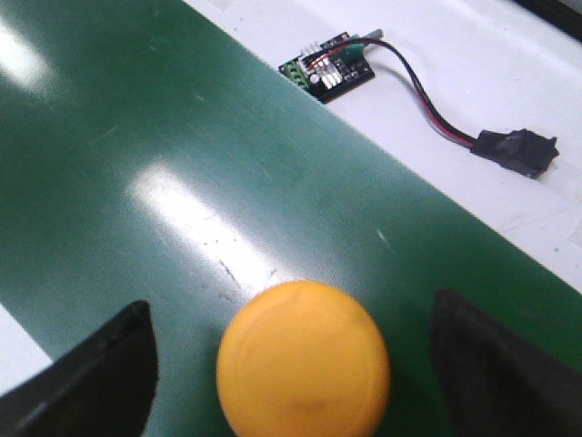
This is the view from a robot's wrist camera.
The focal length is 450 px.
### what is the distance from camera to point (x=471, y=188) minus the distance to point (x=576, y=399)
Give it in mm.
roughly 184 mm

### What is the depth value of point (x=270, y=282) (mm)?
roughly 174 mm

### Distance of point (x=139, y=95) from the lens (mm)?
roughly 200 mm

